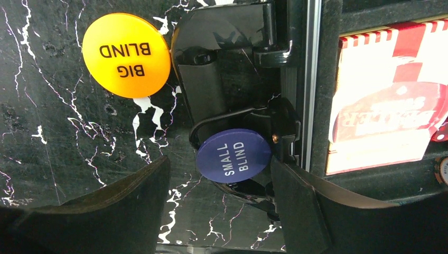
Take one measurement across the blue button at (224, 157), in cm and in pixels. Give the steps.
Actual size ≈ 4.7 cm
Endpoints: (197, 166), (269, 145)
Size in the image = √((269 − 197)² + (166 − 145)²) = 75 px
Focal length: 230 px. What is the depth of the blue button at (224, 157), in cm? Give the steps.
Depth = focal length × actual size ÷ size in the image = 230 × 4.7 ÷ 75 = 14.4 cm
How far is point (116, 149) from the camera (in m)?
0.172
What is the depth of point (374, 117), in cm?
12.5
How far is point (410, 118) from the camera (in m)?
0.128
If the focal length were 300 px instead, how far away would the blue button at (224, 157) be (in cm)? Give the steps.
Depth = focal length × actual size ÷ size in the image = 300 × 4.7 ÷ 75 = 18.8 cm
